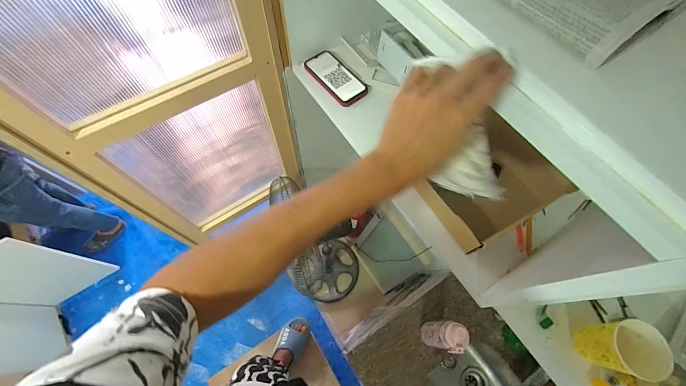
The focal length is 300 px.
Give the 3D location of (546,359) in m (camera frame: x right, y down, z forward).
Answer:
(0.334, 0.273, 0.487)

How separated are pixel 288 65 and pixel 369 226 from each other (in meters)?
1.339

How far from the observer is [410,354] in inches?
41.79

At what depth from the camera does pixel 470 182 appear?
0.326 meters

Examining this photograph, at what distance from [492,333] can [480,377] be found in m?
0.306

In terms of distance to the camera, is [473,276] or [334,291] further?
[334,291]

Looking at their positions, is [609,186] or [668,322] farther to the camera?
[668,322]

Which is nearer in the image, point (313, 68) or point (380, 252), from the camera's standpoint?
point (313, 68)

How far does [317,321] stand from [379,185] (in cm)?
189.8

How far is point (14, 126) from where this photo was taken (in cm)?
54.0

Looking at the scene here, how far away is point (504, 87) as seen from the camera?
28.2cm

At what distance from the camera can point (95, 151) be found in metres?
0.661

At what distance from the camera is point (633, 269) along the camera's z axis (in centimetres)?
26.1

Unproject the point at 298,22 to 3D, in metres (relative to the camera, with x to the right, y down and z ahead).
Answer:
(-0.111, -0.424, 0.740)

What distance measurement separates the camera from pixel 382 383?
1.020m

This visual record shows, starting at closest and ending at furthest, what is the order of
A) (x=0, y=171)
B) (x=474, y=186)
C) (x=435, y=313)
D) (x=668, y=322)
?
(x=474, y=186) < (x=668, y=322) < (x=435, y=313) < (x=0, y=171)

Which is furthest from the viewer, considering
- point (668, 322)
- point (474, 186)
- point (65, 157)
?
point (65, 157)

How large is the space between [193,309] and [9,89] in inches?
23.29

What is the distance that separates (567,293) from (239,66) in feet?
2.510

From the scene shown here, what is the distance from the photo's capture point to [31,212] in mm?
1621

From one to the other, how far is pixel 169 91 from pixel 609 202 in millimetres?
783

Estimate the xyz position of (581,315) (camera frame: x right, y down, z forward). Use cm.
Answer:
(38.9, 20.0, 48.3)

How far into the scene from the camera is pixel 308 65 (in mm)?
732
